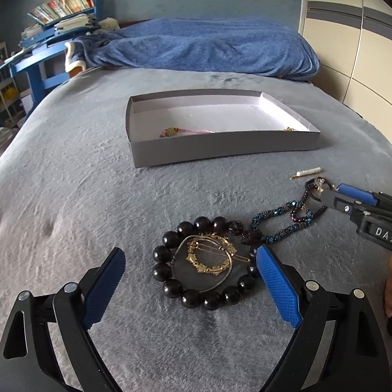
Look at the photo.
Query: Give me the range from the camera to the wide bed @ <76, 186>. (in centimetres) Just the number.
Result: 18.7
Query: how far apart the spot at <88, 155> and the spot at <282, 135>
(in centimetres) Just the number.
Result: 27.0
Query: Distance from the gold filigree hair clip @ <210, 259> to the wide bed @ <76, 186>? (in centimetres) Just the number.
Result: 17.0
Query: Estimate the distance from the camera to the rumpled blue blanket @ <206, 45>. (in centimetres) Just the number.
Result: 69.2
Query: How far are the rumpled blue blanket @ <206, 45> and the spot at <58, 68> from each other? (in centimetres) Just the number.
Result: 148.9
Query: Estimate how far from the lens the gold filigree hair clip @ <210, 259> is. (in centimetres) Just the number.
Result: 14.1
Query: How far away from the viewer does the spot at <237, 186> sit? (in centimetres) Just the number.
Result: 19.8
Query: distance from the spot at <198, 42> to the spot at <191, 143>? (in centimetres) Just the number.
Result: 84.9
